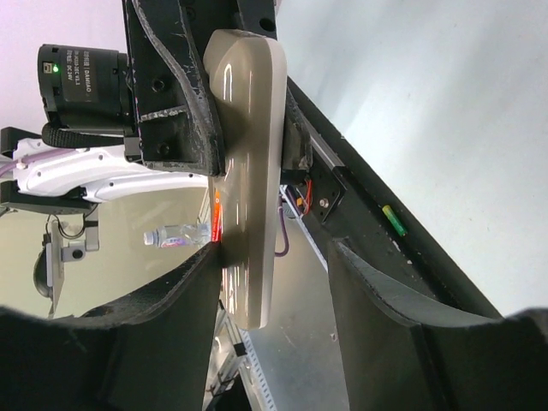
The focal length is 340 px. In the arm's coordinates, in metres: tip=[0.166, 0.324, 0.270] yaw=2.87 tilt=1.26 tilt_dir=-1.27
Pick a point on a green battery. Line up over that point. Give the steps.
Green battery: at (387, 209)
Where the gripper would land: (537, 232)
Error right in the image ≈ -0.162 m
Error up in the image ≈ 0.025 m
Image right, in the arm's axes = (cos(yaw), sin(yaw)) = (cos(2.87), sin(2.87)) = (-0.963, 0.268)
Image up, in the arm's axes = (-sin(yaw), cos(yaw)) = (-0.268, -0.963)
Move = error right × image right + error up × image up = -0.162 × (-0.963, 0.268) + 0.025 × (-0.268, -0.963) = (0.149, -0.067) m
New position = tip + move = (0.166, 0.324) + (0.149, -0.067) = (0.315, 0.257) m
Length of the move = √(0.149² + (-0.067)²) = 0.163 m
Lined up to begin with (within 0.02 m)? 0.163 ≥ 0.02, so no
